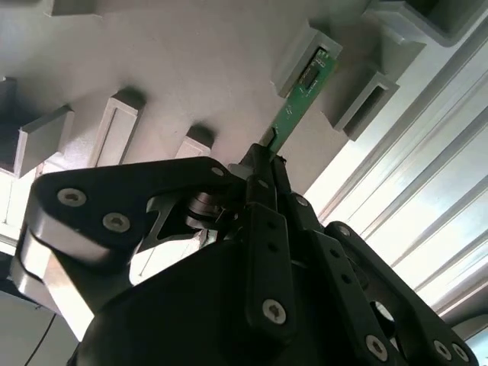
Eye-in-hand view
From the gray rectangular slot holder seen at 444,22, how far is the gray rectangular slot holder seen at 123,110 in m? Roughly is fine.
0.17
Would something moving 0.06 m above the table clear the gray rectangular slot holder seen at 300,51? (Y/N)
Y
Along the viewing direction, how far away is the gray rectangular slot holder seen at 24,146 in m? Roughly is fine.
0.16
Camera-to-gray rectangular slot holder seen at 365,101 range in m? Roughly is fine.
0.16
